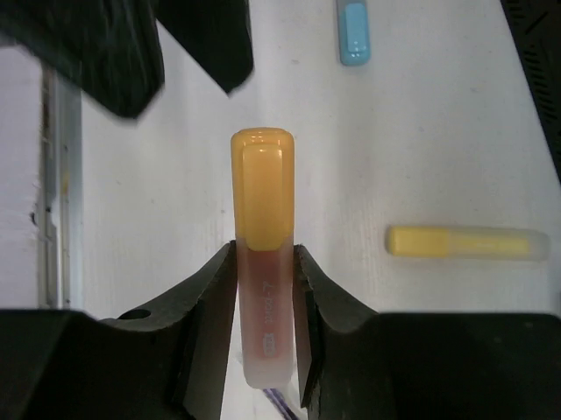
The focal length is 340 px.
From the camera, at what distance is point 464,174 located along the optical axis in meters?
0.276

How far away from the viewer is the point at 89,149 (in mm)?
317

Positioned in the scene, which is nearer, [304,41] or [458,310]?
[458,310]

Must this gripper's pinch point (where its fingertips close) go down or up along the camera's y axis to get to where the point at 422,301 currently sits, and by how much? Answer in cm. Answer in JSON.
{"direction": "down", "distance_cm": 5.3}

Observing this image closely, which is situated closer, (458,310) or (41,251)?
(458,310)

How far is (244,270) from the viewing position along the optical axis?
0.137m

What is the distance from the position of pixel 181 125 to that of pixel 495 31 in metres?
0.275

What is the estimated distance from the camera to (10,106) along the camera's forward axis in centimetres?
32.8

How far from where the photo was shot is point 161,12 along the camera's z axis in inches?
4.95

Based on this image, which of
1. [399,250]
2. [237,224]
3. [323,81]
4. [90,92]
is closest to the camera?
[90,92]

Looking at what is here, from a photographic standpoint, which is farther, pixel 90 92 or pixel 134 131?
pixel 134 131

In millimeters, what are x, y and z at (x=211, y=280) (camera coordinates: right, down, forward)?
(-20, 19, 101)

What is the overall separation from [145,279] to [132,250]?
2.8cm

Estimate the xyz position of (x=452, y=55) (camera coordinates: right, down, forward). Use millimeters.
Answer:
(142, -132, 281)

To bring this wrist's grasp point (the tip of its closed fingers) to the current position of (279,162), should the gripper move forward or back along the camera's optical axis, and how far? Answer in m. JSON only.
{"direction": "back", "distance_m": 0.029}

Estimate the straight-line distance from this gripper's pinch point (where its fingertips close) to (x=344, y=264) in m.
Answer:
0.149

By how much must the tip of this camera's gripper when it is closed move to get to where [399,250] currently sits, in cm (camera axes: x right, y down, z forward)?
(9.7, 1.1, 11.4)

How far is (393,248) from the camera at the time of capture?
0.875ft

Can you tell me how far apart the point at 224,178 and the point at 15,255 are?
21.2 centimetres

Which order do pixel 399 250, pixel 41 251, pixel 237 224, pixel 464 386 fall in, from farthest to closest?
1. pixel 41 251
2. pixel 399 250
3. pixel 237 224
4. pixel 464 386

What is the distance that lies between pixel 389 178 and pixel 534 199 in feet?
0.371

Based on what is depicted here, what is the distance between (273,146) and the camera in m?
0.119

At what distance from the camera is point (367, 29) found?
0.909 feet

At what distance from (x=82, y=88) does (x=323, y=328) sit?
65mm

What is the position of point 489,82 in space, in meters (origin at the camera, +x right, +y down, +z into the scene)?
(0.170, -0.108, 0.277)

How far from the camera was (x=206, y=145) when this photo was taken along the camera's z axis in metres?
0.304

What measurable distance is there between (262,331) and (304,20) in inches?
10.59
